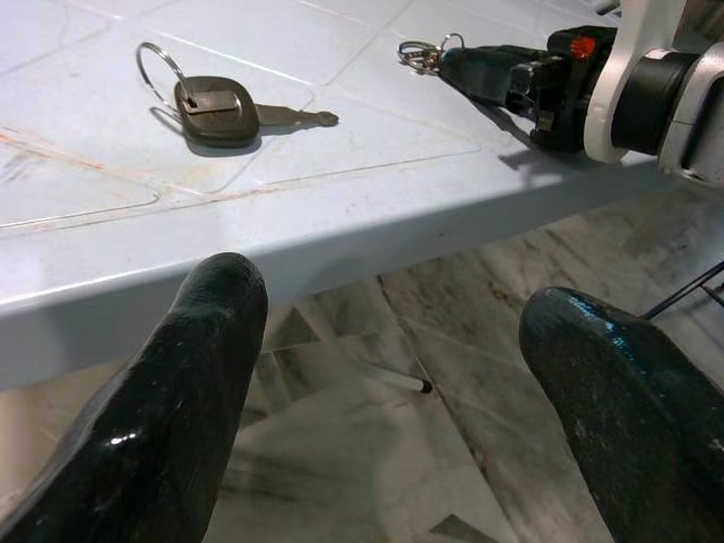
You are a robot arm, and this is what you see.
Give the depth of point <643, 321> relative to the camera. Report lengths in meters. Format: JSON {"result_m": 0.074}
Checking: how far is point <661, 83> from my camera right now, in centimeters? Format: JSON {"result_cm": 19.9}
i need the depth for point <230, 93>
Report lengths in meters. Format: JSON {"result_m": 0.194}
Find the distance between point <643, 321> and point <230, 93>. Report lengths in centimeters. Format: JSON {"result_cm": 17.8}
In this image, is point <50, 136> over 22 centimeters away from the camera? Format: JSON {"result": false}
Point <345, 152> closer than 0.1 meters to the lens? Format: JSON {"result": false}
